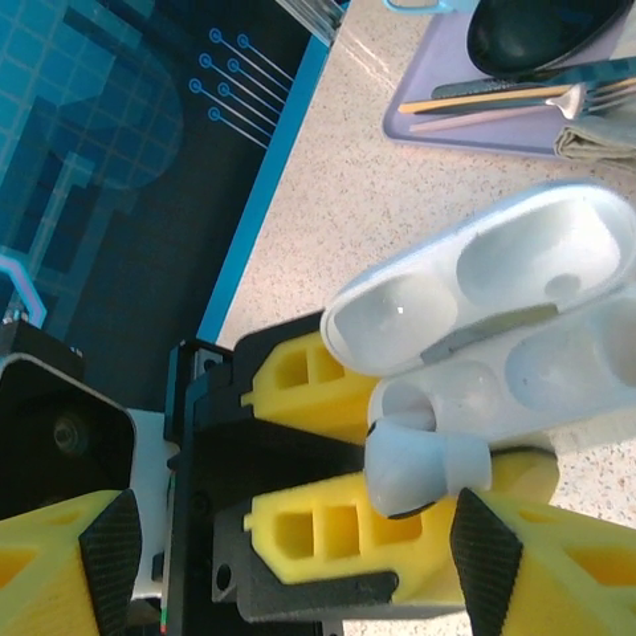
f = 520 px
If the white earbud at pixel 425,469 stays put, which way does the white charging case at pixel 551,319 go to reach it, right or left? Left
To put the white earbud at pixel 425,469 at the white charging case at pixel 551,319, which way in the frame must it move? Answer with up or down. Up
